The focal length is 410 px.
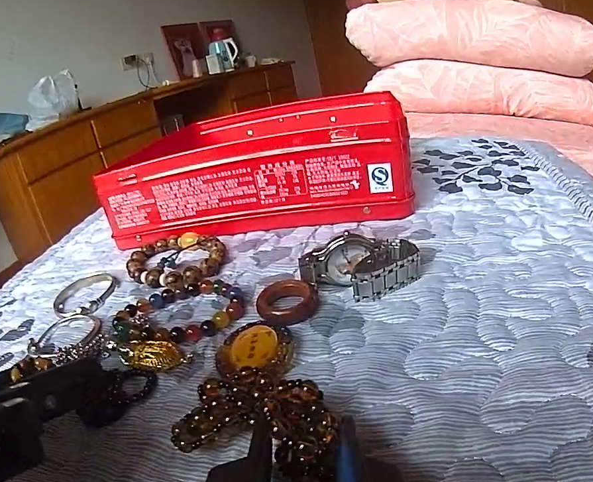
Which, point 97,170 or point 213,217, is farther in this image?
point 97,170

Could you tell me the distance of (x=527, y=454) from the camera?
0.318 feet

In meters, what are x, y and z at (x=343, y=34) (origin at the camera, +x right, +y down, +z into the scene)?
(0.455, -2.140, 3.771)

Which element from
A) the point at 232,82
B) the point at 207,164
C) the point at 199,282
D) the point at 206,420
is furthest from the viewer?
the point at 232,82

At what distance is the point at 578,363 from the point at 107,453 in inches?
7.34

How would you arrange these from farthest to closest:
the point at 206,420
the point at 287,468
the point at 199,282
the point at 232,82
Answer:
the point at 232,82
the point at 199,282
the point at 206,420
the point at 287,468

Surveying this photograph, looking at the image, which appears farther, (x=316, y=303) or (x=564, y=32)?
(x=564, y=32)

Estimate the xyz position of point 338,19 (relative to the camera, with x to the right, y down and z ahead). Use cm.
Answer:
(40.2, -229.4, 372.2)

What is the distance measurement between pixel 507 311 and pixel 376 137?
0.138 meters

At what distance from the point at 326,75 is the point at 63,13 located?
282.9 centimetres

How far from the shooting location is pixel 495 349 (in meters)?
0.146

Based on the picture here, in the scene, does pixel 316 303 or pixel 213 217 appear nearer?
pixel 316 303

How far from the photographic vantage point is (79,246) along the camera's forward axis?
1.198ft

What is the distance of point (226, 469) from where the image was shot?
8.3 cm

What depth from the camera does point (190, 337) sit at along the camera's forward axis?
7.34 inches

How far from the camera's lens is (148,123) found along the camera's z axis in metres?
1.848

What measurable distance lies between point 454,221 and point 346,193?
2.94 inches

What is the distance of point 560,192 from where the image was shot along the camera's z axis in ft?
0.924

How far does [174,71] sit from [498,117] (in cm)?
227.6

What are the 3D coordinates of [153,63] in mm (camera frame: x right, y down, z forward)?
(-911, -1197, 2375)

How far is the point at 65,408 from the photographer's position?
0.415 feet

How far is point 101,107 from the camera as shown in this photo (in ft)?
5.295

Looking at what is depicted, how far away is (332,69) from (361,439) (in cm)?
433.7
